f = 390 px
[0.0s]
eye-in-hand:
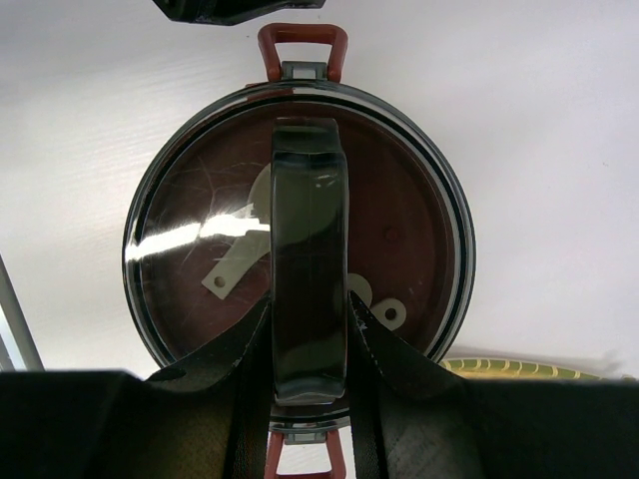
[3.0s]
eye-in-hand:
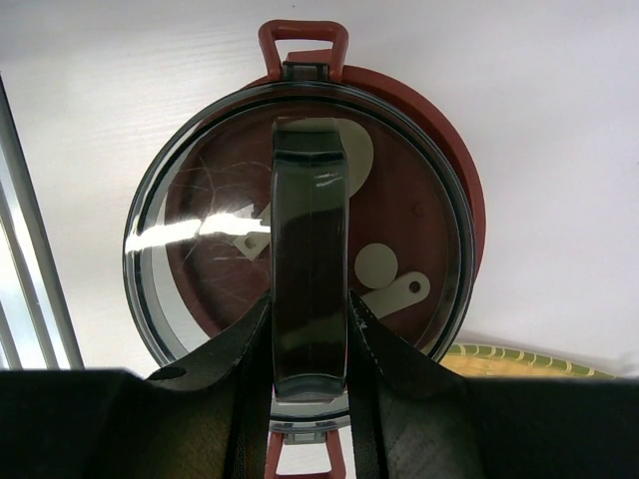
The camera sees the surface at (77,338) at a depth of 34 cm.
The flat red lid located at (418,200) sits 17 cm from the camera.
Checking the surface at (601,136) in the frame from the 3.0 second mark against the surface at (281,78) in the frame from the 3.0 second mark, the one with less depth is the surface at (281,78) in the frame from the 3.0 second mark.
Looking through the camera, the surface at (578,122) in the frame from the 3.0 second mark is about 35 cm away.
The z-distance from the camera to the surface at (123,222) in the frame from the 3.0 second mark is 33 cm.
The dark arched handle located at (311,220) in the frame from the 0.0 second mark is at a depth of 11 cm.
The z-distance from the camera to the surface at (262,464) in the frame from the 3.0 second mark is 9 cm.
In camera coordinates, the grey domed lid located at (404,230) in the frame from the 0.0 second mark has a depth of 17 cm.
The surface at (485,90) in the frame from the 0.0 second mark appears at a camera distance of 34 cm.
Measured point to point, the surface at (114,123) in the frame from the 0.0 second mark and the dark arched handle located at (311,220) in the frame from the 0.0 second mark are 27 cm apart.
